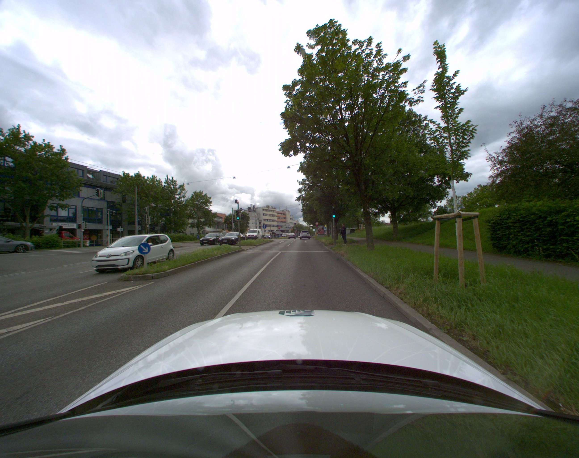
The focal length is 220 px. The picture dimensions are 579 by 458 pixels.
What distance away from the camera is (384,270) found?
6.00 meters

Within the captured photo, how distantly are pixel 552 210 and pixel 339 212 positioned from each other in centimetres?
1626

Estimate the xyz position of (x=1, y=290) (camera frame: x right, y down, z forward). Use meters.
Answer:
(-8.81, 1.85, 6.52)

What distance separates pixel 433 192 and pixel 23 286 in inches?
874

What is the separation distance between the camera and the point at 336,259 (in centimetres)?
1038

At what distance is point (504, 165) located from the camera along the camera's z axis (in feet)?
32.6

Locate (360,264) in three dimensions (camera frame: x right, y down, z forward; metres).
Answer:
(2.37, 1.29, 7.68)

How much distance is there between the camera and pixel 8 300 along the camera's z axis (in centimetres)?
521

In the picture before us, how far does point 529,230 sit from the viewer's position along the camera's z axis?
776 centimetres

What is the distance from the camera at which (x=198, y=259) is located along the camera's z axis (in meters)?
10.0

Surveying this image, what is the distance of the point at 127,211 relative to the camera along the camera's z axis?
38.9 meters

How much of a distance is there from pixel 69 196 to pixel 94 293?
1444 inches

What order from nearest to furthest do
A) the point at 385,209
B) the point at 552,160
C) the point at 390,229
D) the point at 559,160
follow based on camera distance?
the point at 552,160 < the point at 559,160 < the point at 385,209 < the point at 390,229

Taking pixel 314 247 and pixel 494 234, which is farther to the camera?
pixel 314 247

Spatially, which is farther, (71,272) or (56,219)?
(56,219)

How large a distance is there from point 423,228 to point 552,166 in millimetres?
12048

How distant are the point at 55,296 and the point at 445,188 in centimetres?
2419

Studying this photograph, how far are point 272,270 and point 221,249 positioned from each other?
737 centimetres

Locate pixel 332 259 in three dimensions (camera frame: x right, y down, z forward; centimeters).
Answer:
(187, 153, 1039)

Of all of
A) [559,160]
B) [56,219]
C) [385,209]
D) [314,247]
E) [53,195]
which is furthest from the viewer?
[56,219]

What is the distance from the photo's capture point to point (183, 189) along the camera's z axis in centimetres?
4985

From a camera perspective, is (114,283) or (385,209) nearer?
(114,283)

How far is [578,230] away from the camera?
6308 mm
